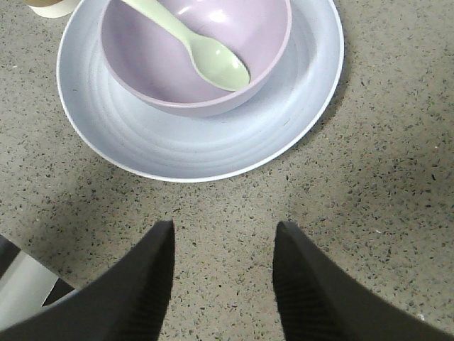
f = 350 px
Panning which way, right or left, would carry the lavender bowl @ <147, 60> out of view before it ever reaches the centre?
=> right
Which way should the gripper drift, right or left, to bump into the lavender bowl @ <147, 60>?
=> left
